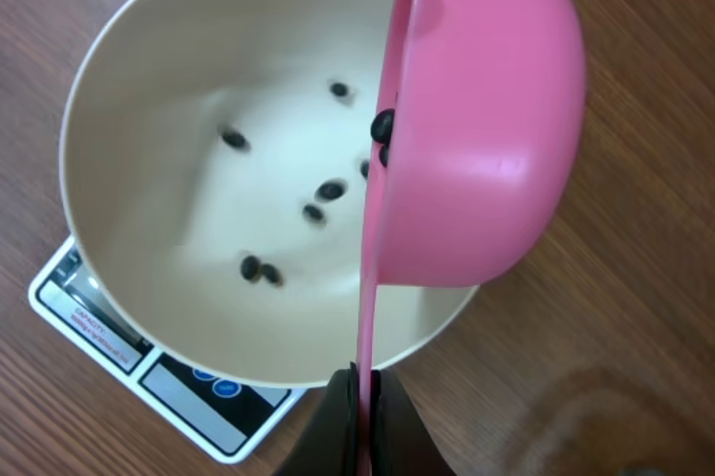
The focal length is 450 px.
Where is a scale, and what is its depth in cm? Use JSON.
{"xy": [225, 413], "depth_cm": 24.5}
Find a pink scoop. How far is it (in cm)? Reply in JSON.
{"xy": [482, 89], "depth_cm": 8.0}
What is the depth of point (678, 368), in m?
0.288
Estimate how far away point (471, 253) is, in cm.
8.7
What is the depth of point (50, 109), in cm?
25.6
